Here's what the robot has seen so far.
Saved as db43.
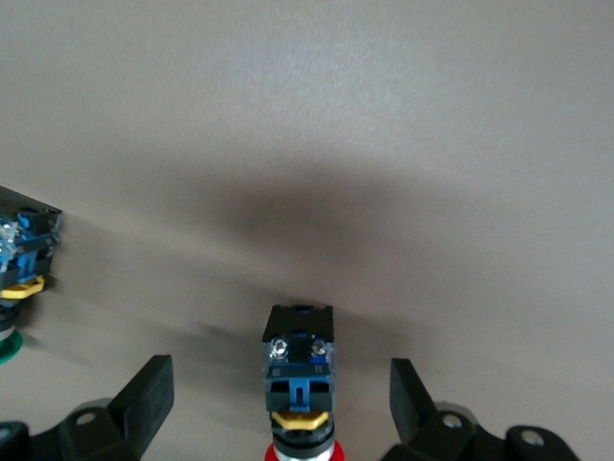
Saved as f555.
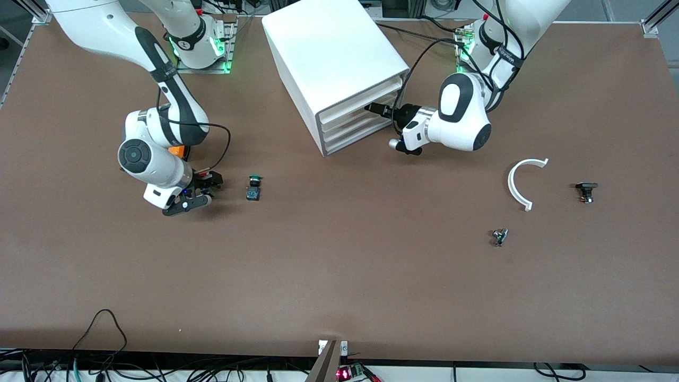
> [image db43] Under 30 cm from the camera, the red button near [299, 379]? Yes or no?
yes
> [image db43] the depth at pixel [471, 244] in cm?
approx. 16.8 cm
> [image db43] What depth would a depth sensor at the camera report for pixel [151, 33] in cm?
approx. 15.3 cm
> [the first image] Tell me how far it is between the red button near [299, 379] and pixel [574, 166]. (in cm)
approx. 14.7 cm
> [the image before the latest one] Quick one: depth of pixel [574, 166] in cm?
approx. 15.7 cm
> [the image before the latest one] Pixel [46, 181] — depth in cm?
approx. 17.1 cm
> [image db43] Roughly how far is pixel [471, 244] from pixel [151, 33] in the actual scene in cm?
approx. 16.6 cm
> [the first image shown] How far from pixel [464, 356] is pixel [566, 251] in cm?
approx. 6.8 cm
